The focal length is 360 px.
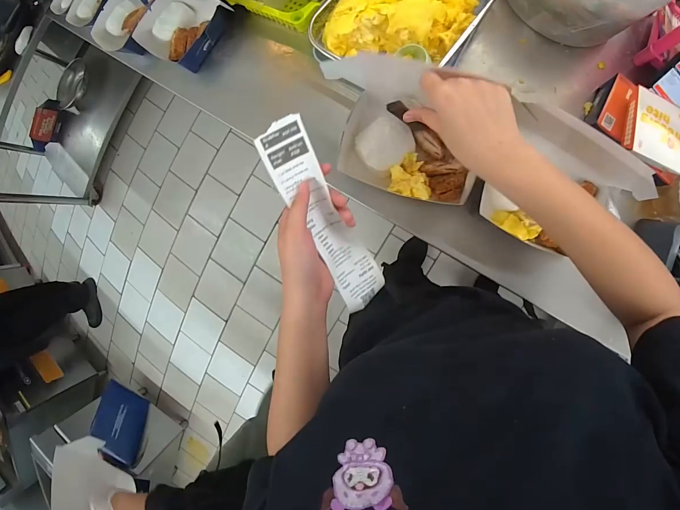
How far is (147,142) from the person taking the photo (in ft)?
4.525

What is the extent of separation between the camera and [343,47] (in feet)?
1.524

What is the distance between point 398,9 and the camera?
0.415 m

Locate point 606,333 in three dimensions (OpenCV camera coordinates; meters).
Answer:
(0.429, 0.140, 0.457)

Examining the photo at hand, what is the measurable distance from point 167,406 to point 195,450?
247 mm

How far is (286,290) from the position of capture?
0.353 m

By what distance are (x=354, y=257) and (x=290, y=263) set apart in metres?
0.083

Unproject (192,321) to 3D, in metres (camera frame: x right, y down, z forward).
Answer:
(-0.671, 0.296, 1.476)

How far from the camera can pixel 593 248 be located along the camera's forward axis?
0.832 ft

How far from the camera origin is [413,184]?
46.1 centimetres

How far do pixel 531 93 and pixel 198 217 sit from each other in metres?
1.320

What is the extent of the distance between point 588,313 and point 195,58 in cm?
80.7

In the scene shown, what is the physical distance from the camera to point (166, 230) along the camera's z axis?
1424 mm

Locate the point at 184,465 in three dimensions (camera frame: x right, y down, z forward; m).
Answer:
(-0.855, 1.046, 1.458)

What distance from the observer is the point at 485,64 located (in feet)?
1.546

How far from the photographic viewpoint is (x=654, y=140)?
0.329m

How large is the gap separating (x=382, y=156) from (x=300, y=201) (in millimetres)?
162
